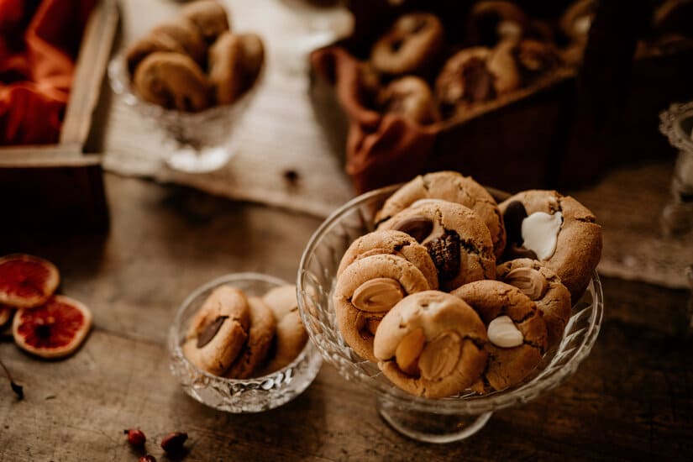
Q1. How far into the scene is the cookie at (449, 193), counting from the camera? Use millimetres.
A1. 591 millimetres

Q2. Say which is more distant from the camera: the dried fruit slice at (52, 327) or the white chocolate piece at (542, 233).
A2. The dried fruit slice

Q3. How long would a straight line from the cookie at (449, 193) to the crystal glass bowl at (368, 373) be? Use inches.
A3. 4.5 inches

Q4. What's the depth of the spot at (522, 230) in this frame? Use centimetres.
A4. 58.1 centimetres

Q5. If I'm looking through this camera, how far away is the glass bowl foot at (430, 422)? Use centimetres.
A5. 62.4 centimetres

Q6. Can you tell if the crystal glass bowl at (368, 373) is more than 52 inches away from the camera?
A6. No

